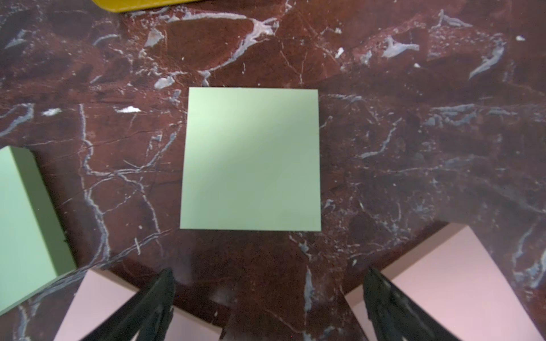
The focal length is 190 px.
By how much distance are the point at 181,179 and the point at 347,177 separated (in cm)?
10.3

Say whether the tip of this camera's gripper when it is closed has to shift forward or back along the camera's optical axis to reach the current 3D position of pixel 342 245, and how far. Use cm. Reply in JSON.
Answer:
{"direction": "forward", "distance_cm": 1.8}

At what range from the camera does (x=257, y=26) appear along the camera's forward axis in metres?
0.132

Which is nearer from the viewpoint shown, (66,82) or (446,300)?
(446,300)

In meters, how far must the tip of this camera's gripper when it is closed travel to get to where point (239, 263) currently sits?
0.024

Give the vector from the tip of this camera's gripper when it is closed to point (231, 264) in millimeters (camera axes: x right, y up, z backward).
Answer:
(-22, -2, -17)

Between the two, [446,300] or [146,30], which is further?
[146,30]

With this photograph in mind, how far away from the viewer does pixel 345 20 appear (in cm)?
13.3

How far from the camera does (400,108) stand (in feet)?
0.408

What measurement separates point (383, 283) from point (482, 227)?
8.8 cm

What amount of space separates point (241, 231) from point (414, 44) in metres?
0.163

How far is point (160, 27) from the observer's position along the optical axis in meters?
0.132

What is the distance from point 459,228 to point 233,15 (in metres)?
0.187

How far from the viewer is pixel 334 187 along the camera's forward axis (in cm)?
11.8

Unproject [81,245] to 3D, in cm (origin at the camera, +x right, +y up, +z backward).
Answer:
(-11.0, -4.3, -11.3)

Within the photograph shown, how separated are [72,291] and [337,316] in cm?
15.3

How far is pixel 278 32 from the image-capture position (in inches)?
5.17

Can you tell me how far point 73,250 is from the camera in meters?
0.113

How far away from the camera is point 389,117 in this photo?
124 mm

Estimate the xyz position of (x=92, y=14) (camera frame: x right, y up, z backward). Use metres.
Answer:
(-0.122, 0.099, -0.133)

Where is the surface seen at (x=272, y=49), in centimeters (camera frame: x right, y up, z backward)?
(0.3, 7.5, -13.0)

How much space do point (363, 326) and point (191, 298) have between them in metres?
0.094

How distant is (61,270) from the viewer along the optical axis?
10.4 cm

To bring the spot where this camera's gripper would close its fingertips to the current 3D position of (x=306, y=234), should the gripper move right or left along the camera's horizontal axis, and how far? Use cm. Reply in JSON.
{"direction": "right", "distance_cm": 2.2}
